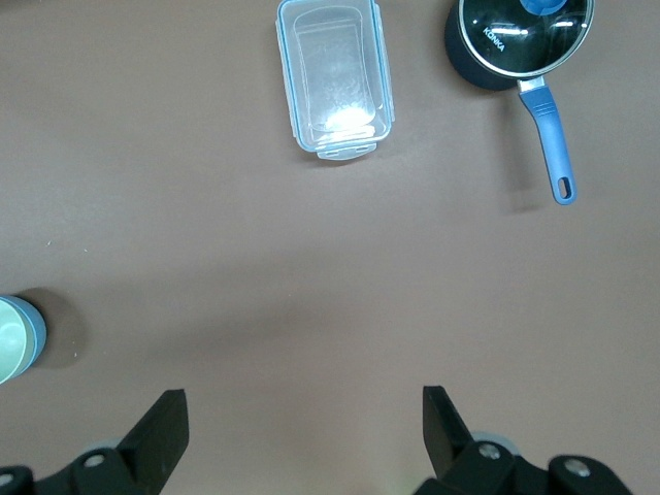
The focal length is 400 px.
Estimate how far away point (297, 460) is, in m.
0.672
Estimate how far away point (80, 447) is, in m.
0.679
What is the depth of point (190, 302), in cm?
64.3
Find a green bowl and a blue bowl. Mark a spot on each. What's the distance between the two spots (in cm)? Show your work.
Green bowl: at (9, 349), depth ≈ 60.5 cm
Blue bowl: at (38, 336), depth ≈ 62.3 cm
Offset in the image plane ≈ 3.4 cm
Depth offset = 62.3 - 60.5 = 1.8 cm
Total distance = √(offset in the image plane² + depth offset²) = √(3.4² + 1.8²) = 3.8 cm
